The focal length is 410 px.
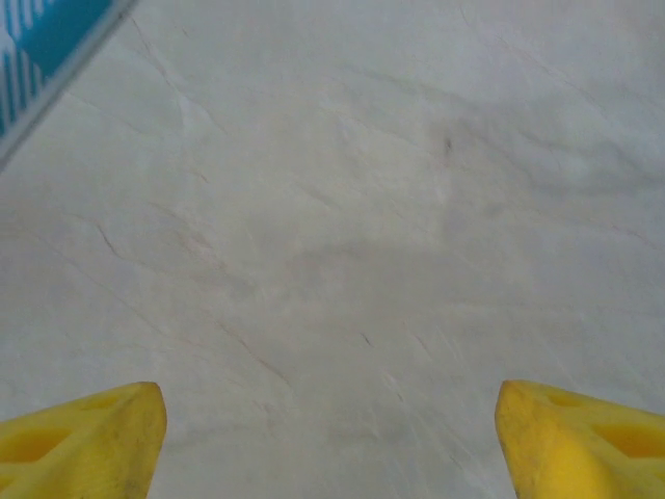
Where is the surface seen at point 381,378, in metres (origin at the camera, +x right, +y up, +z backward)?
(0.024, -0.055, -0.175)

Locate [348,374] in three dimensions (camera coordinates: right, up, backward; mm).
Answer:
(10, -54, -177)

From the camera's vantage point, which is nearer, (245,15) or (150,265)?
(150,265)

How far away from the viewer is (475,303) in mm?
184

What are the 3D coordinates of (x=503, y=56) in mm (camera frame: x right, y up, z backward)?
(102, 112, -233)

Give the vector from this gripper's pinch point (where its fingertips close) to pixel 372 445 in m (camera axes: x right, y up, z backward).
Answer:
(0.018, -0.045, -0.074)

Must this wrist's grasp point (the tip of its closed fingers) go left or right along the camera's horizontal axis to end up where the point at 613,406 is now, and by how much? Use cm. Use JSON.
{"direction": "right", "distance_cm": 5.3}

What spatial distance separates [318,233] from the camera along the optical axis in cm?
20.2

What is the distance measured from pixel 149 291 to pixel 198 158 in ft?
0.252

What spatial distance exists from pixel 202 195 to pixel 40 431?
6.19 inches

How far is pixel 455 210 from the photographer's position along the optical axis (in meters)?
0.201

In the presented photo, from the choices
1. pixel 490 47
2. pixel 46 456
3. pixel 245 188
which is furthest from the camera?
pixel 490 47

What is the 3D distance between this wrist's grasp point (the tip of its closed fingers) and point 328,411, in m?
0.086

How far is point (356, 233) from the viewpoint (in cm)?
20.1

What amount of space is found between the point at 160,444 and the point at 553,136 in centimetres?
22.3

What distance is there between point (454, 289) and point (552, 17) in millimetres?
183

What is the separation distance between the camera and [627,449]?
71mm

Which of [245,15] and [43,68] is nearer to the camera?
[245,15]

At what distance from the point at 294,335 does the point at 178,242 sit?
0.252 feet

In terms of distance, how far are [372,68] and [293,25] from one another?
0.061 metres

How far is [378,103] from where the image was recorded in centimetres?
22.7

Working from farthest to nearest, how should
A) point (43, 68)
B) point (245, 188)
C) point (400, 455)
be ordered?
point (43, 68), point (245, 188), point (400, 455)

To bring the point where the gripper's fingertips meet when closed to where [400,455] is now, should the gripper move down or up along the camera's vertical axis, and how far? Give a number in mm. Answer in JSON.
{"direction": "down", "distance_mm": 48}

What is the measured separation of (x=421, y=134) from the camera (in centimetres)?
21.8

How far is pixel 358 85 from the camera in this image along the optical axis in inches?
9.18

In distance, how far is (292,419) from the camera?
172 millimetres

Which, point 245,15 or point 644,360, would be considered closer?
point 644,360
